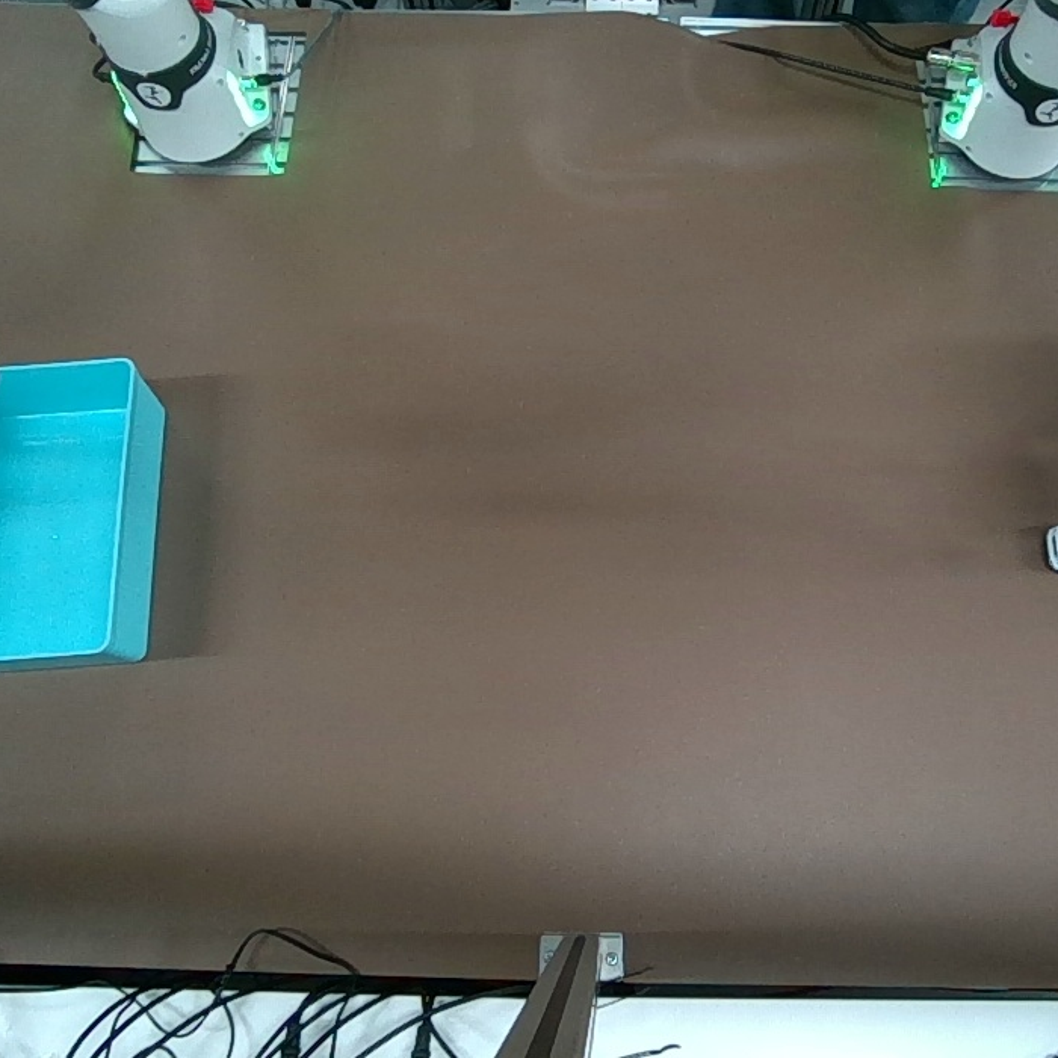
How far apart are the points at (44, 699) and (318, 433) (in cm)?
40.0
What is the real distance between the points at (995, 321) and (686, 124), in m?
0.451
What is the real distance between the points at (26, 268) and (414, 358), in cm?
49.8
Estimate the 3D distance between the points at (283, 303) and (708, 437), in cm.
53.6
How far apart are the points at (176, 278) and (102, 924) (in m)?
0.730
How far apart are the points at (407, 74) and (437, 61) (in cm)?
4.4
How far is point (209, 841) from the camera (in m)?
0.992
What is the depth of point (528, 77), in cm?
128.2
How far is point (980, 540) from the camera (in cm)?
109.5
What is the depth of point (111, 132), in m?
1.262
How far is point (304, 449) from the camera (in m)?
1.129
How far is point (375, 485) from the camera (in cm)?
111.6
